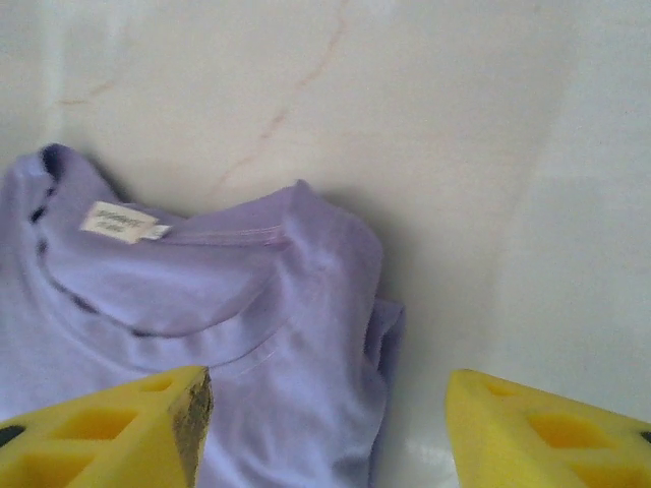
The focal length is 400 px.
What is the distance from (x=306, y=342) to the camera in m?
0.140

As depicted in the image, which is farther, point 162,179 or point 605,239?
point 162,179

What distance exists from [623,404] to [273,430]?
0.120m

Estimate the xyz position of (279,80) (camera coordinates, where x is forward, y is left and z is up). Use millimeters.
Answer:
(181, 20, 74)

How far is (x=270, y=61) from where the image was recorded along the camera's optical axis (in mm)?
183

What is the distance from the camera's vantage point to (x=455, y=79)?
145 mm

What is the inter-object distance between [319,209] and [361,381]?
62 millimetres

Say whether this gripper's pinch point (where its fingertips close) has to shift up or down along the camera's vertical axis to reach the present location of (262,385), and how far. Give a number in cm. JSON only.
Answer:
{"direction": "down", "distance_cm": 2.1}

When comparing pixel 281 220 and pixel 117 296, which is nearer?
pixel 281 220

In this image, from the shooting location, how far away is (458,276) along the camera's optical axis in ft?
0.492

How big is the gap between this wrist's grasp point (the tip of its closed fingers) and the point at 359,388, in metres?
0.049

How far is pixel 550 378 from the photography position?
137 millimetres

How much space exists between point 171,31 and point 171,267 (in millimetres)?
131

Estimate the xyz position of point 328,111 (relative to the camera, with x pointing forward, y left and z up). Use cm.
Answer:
(17.1, -0.2, 5.7)

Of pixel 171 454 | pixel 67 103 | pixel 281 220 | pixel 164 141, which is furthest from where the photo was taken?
pixel 67 103

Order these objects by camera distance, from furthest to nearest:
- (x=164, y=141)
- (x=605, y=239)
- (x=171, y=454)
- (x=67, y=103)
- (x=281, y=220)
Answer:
(x=67, y=103), (x=164, y=141), (x=281, y=220), (x=605, y=239), (x=171, y=454)

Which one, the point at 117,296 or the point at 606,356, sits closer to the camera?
the point at 606,356

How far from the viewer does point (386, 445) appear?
0.168m

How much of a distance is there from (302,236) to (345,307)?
0.029 metres

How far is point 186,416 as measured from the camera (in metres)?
0.081

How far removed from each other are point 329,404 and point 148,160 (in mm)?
169

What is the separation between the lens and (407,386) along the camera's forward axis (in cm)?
16.2

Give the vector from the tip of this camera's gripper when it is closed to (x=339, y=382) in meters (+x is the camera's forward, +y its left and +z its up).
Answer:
(0.044, -0.004, -0.014)

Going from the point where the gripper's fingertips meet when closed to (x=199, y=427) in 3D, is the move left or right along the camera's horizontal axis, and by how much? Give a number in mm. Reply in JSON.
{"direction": "left", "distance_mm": 29}

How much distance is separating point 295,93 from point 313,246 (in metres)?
0.077

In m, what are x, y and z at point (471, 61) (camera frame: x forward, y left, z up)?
(0.142, -0.053, 0.066)

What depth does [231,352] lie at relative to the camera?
6.28 inches
